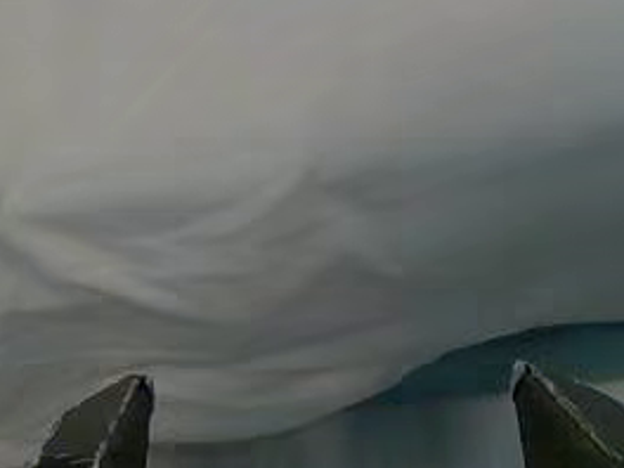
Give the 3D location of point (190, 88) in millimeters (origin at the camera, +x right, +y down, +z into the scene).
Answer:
(-32, -38, 252)

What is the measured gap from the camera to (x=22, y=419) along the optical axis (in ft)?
1.183

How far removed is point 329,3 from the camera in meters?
0.252

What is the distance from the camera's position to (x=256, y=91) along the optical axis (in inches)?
9.83

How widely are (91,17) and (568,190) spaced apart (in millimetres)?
135

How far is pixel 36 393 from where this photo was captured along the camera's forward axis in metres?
0.336

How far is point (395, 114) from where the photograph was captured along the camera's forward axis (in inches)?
9.63

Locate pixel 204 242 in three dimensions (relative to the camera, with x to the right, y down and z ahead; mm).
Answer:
(-29, 2, 262)

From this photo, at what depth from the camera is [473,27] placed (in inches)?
9.60

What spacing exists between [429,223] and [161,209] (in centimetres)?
7.1

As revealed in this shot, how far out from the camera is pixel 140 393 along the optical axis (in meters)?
0.111

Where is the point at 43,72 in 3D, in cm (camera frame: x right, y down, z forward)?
(-7.3, -4.4, 26.0)

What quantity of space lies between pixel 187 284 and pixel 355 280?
0.048 meters

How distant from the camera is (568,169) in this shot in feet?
0.813

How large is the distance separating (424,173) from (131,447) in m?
0.161

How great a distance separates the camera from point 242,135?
249mm

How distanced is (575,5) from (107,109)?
0.121m

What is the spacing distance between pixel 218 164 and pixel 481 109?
6.7 cm
